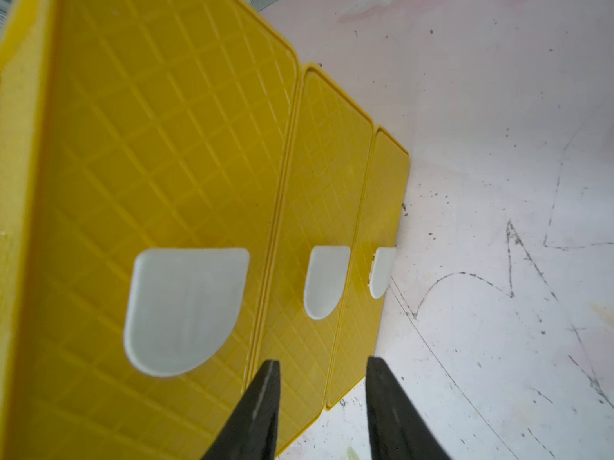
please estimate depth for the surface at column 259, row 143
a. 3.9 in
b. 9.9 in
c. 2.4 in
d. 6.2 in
a.
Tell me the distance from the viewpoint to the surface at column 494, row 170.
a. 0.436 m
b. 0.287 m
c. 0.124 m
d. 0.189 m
d.
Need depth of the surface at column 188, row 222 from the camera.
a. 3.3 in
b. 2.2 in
a.
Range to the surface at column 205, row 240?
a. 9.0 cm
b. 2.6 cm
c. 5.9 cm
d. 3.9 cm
a.
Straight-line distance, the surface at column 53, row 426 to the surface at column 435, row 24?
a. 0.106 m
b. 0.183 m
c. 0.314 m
c.
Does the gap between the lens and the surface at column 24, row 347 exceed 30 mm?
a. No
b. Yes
b.
